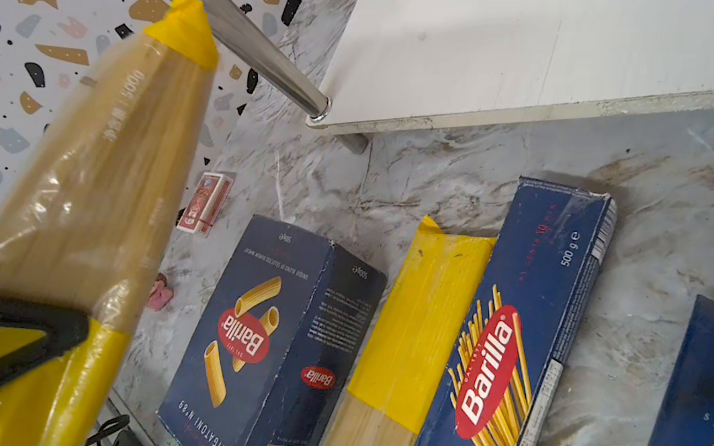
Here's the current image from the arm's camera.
Prompt: What distance is pixel x=154, y=267 from the camera at? Reply in plain English.
Response: 239mm or so.

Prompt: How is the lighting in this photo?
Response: Fairly even, with some glare on the plastic bag.

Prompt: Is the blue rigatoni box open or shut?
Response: The rigatoni box looks shut.

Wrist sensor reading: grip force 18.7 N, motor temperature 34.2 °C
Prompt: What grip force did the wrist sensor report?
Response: The wrist sensor reported a grip force of 18.7 N.

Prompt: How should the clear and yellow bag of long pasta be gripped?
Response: Grip it gently around the middle so the thin, brittle strands inside don't snap.

